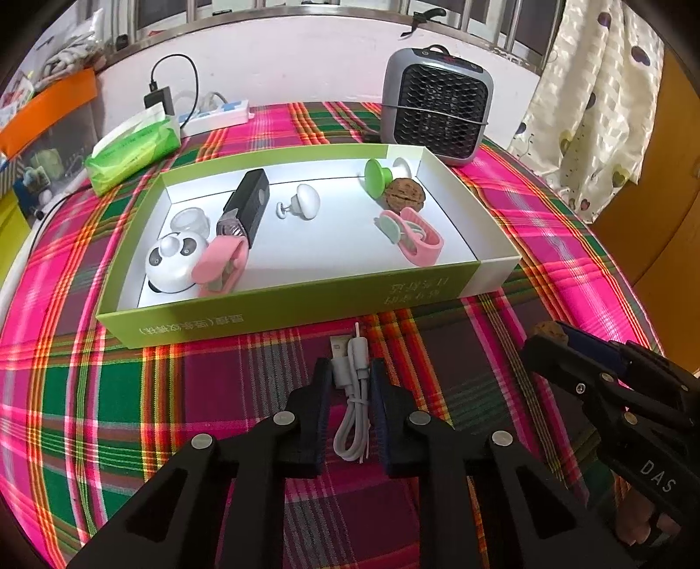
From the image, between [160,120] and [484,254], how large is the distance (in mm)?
409

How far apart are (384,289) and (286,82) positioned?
1.681 ft

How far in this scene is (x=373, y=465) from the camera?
10.3cm

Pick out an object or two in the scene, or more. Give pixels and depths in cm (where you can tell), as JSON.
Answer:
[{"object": "green box", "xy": [281, 306], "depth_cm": 12.1}, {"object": "white USB cable", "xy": [351, 407]}]

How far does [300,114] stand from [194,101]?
0.822ft

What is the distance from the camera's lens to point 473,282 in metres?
0.145

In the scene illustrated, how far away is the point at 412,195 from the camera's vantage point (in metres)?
0.184

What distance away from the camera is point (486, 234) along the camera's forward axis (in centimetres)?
16.6

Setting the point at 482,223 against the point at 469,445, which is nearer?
the point at 469,445

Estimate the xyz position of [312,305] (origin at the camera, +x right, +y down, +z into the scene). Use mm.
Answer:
(-18, 3, 126)

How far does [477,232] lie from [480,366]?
96mm

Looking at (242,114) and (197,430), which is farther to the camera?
(242,114)

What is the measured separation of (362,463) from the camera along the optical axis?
0.103m

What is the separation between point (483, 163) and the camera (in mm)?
307

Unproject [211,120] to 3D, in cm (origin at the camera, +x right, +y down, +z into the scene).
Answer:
(-21.1, -27.0, 30.4)

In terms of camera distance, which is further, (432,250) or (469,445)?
(432,250)

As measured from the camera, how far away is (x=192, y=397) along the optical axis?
112mm

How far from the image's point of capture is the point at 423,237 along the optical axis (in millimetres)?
172
